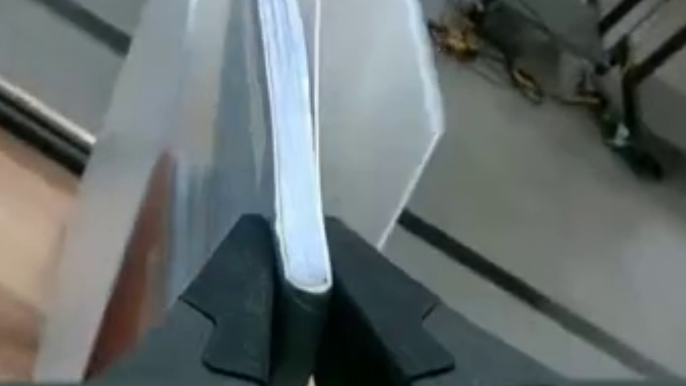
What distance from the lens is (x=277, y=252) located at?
0.297 feet

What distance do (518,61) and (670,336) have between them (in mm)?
1031

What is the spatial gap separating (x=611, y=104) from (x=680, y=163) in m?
0.420

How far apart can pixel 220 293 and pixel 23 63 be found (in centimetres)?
164.0

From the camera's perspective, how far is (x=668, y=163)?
8.879ft

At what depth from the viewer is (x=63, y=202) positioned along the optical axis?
1.534 ft

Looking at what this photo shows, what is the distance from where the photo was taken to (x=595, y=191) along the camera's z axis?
2346 millimetres

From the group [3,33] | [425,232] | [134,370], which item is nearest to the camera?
[134,370]

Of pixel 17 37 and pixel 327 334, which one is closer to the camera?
pixel 327 334

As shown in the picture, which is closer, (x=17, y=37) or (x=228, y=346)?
(x=228, y=346)

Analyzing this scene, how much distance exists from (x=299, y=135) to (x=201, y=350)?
0.150 feet

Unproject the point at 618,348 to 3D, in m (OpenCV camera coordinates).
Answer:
(0.737, 0.419, 1.970)

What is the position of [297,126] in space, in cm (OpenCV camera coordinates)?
(-0.7, -1.0, 10.3)

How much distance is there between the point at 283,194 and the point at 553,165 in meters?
2.328

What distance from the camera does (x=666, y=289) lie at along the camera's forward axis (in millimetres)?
2241

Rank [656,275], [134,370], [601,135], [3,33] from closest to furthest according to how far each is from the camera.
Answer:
[134,370] < [3,33] < [656,275] < [601,135]

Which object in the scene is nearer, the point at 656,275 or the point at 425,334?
the point at 425,334

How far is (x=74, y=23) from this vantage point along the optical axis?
163.8 cm

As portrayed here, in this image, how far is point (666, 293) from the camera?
222.8 centimetres

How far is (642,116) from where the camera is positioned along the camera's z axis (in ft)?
8.143

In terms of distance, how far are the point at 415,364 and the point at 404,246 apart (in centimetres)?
173.8

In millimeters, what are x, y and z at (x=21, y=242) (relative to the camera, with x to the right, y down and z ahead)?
(-224, 36, 435)

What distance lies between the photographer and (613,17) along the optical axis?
267.5cm
